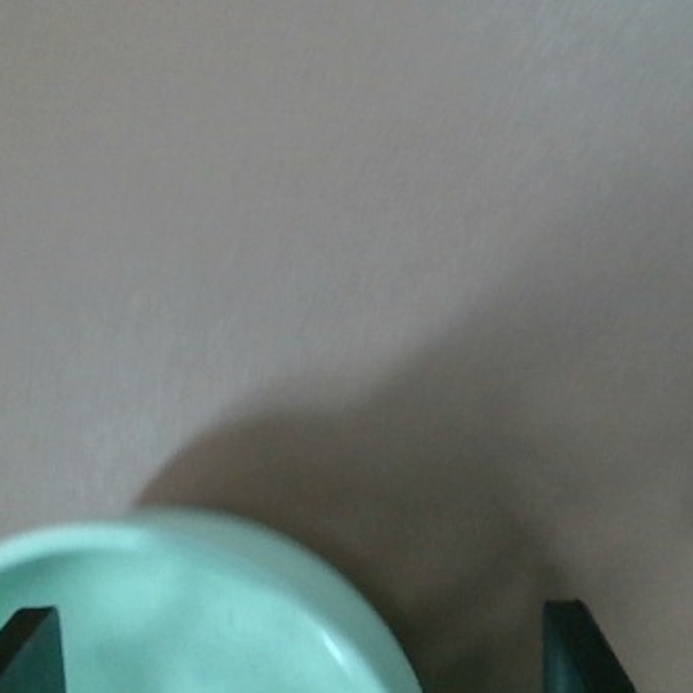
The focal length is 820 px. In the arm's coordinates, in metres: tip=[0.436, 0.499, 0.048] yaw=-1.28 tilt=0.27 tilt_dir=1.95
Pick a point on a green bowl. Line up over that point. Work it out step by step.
Green bowl: at (239, 687)
Going straight down, the gripper lands at: (368, 519)
Gap right in the image: about -0.032 m
Gap up in the image: about -0.046 m
Image right, in the arm's axes = (cos(yaw), sin(yaw)) = (cos(-1.28), sin(-1.28)) = (0.287, -0.958)
Image up, in the arm's axes = (-sin(yaw), cos(yaw)) = (0.958, 0.287)
Move = gap right * image right + gap up * image up = -0.032 * (0.287, -0.958) + (-0.046) * (0.958, 0.287) = (-0.053, 0.017) m
Goal = tip + move = (0.436, 0.499) + (-0.053, 0.017) = (0.383, 0.516) m
Distance to move = sqrt((-0.053)^2 + 0.017^2) = 0.056 m
Already lined up (within 0.02 m)? 0.056 >= 0.02, so no
